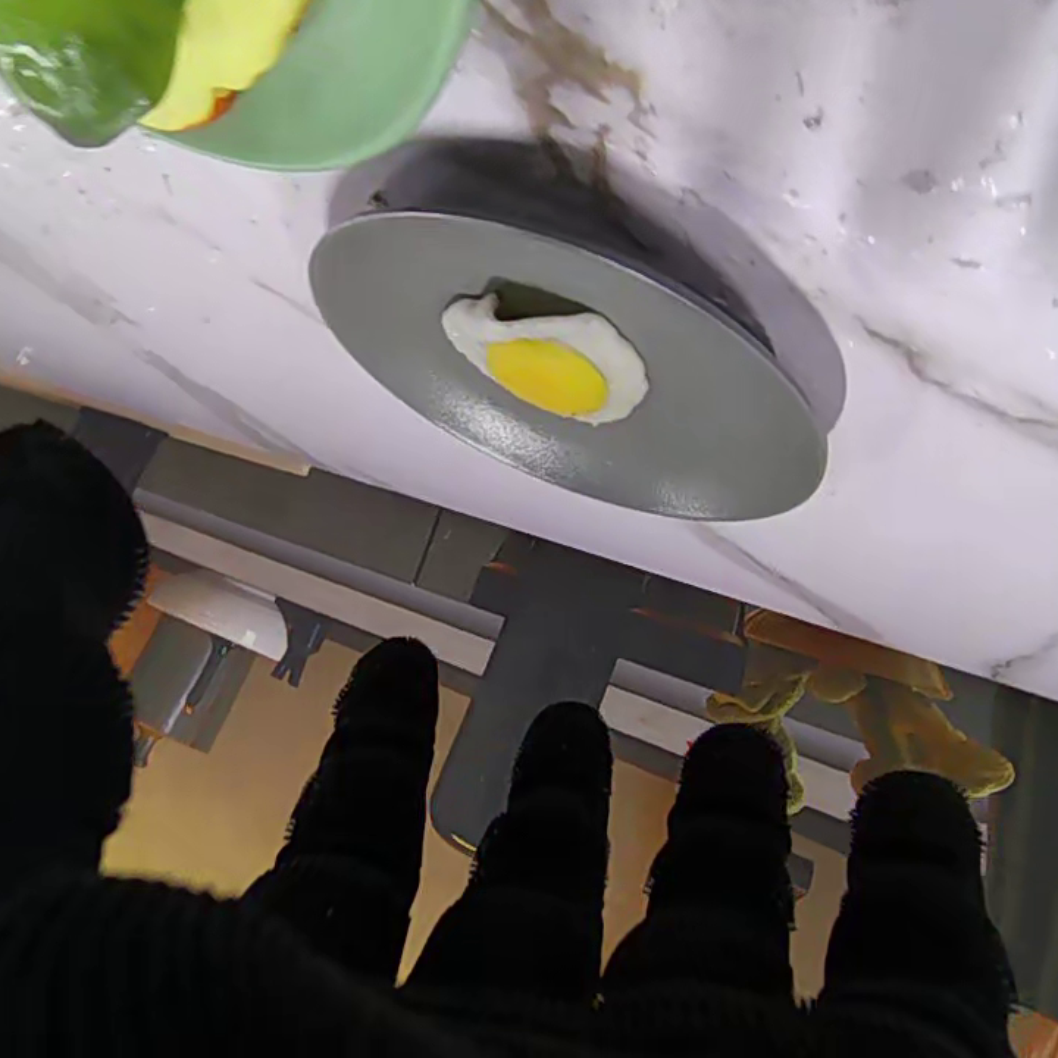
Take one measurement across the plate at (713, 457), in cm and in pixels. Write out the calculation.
Actual size ≈ 17.3 cm
Edges: (311, 279), (824, 450)
Apparent size = √((824 - 311)² + (450 - 279)²) = 541 px
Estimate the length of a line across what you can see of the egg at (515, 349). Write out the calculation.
Actual size ≈ 7.5 cm
Edges: (444, 332), (647, 382)
Apparent size = √((647 - 444)² + (382 - 332)²) = 209 px
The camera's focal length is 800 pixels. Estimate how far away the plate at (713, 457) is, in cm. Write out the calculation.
Depth = focal length × actual size / apparent size = 800 × 17.3 / 541 = 25.6 cm
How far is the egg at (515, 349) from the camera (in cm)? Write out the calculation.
Depth = focal length × actual size / apparent size = 800 × 7.5 / 209 = 28.7 cm
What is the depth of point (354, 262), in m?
0.25
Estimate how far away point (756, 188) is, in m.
0.18
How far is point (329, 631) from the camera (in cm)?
60.3
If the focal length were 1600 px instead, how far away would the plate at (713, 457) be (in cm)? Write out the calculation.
Depth = focal length × actual size / apparent size = 1600 × 17.3 / 541 = 51.2 cm
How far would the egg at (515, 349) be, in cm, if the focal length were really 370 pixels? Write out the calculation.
Depth = focal length × actual size / apparent size = 370 × 7.5 / 209 = 13.3 cm
